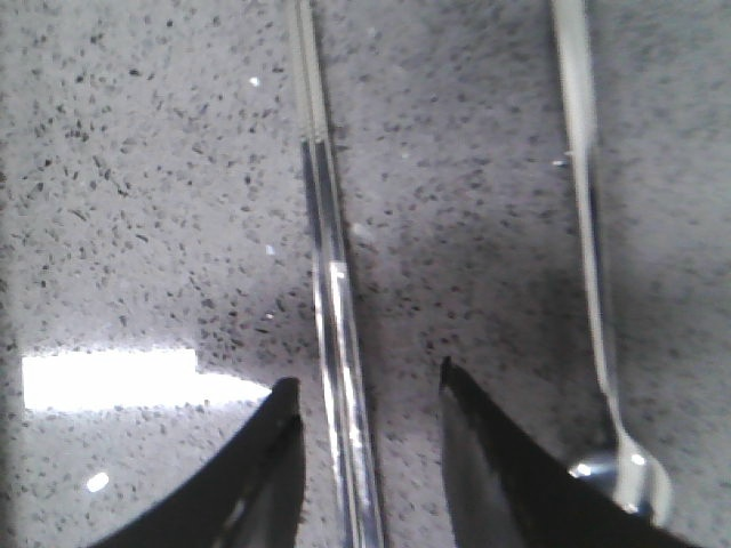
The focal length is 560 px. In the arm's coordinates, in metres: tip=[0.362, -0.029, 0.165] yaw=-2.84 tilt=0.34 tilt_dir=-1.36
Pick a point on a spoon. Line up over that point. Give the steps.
Spoon: pixel (625, 473)
Spot straight below the gripper: (369, 365)
Gap right in the image ≈ 0.077 m
Gap up in the image ≈ -0.035 m
Image right, in the arm's axes = (cos(yaw), sin(yaw)) = (cos(-2.84), sin(-2.84)) = (-0.955, -0.297)
Image up, in the arm's axes = (-sin(yaw), cos(yaw)) = (0.297, -0.955)
Move = gap right * image right + gap up * image up = 0.077 * (-0.955, -0.297) + (-0.035) * (0.297, -0.955) = (-0.084, 0.011) m
Goal = tip + move = (0.362, -0.029) + (-0.084, 0.011) = (0.278, -0.018) m
Length of the move = sqrt((-0.084)^2 + 0.011^2) = 0.085 m
Lined up to begin with (within 0.02 m)? 0.085 >= 0.02, so no
